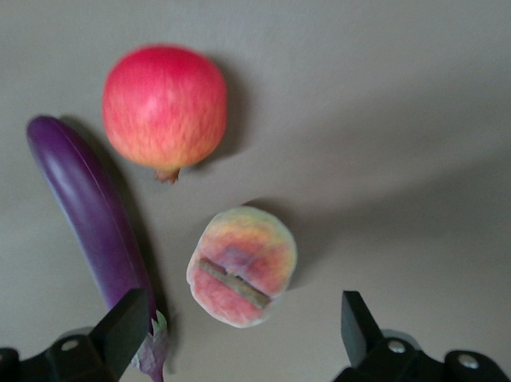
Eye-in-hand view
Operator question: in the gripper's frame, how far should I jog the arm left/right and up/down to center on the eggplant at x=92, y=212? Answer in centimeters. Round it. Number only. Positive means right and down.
-12, -3

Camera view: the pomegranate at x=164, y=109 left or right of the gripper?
left

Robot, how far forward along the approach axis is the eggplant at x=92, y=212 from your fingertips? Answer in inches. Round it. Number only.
3

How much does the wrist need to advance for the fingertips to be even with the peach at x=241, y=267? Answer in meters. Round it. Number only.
0.04

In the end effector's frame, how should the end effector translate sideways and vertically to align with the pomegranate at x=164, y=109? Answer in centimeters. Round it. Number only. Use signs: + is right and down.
-5, -9

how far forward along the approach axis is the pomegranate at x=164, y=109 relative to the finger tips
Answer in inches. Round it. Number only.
1

